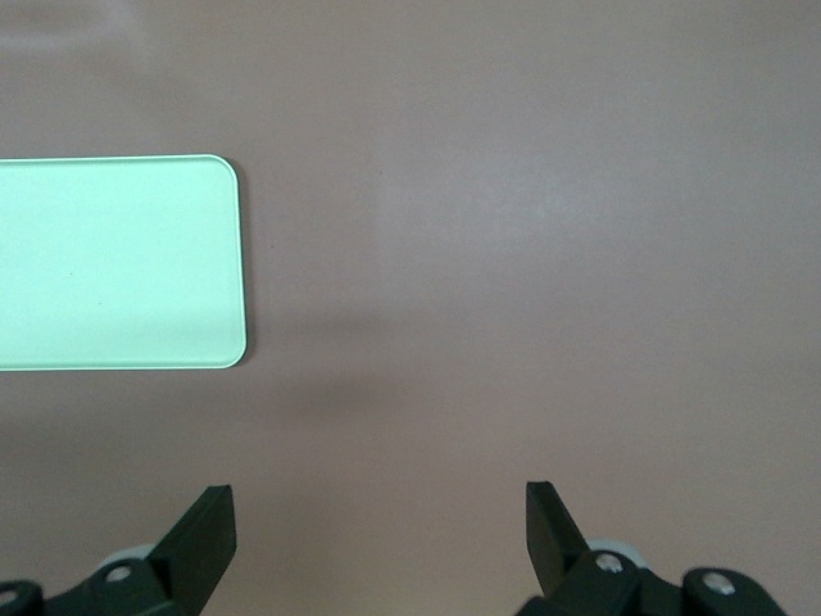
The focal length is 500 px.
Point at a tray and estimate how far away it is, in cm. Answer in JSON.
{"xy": [121, 250], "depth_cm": 62.4}
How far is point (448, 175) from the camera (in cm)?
60.5
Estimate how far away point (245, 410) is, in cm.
65.2
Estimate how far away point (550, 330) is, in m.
0.63
